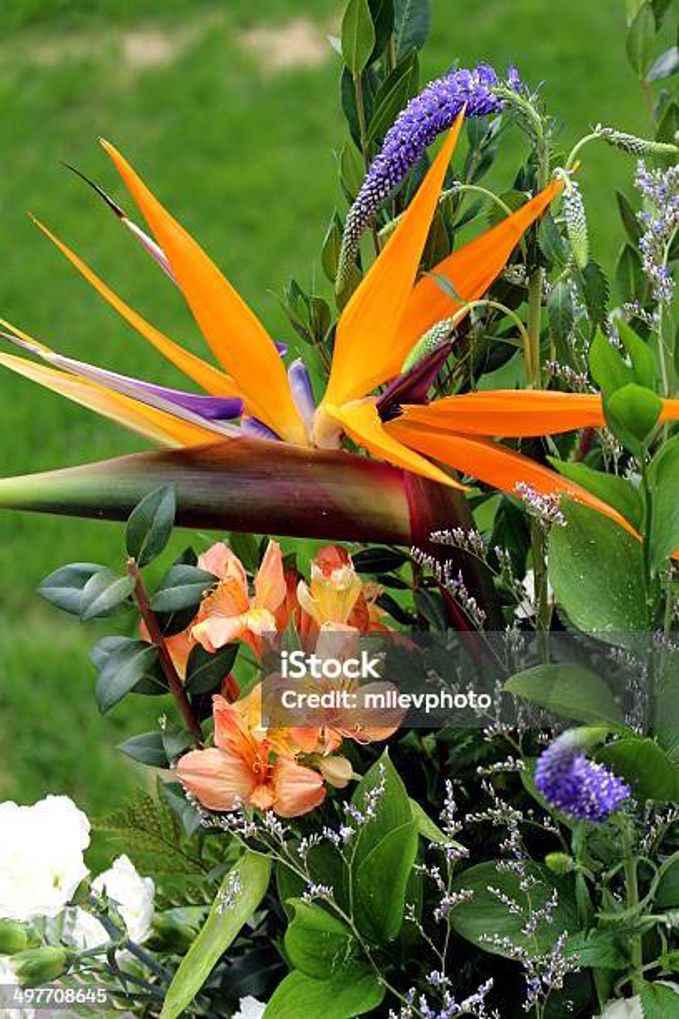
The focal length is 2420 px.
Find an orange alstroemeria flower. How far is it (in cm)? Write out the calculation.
Location: (248, 770)
Edges: (192, 751), (322, 801)
Apparent span = √((322 − 192)² + (801 − 751)²) = 139 px
Physical span ≈ 4.2 cm
Distance = focal length × physical span ÷ apparent span = 2420 × 4.2 ÷ 139 = 73.1 cm
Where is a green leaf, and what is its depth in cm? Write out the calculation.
Location: (383, 853)
Edges: (378, 939), (386, 751)
Apparent span = √((386 − 378)² + (939 − 751)²) = 188 px
Physical span ≈ 5.5 cm
Distance = focal length × physical span ÷ apparent span = 2420 × 5.5 ÷ 188 = 70.8 cm
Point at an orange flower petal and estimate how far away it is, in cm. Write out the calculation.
Location: (222, 315)
Edges: (105, 142), (302, 442)
Apparent span = √((302 − 105)² + (442 − 142)²) = 359 px
Physical span ≈ 11.1 cm
Distance = focal length × physical span ÷ apparent span = 2420 × 11.1 ÷ 359 = 74.8 cm
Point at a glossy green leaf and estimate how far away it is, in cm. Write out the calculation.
Location: (594, 581)
Edges: (568, 500), (624, 638)
Apparent span = √((624 − 568)² + (638 − 500)²) = 149 px
Physical span ≈ 4.2 cm
Distance = focal length × physical span ÷ apparent span = 2420 × 4.2 ÷ 149 = 68.2 cm
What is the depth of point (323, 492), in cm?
73.8
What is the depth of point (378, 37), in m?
0.811
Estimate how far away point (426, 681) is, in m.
0.783
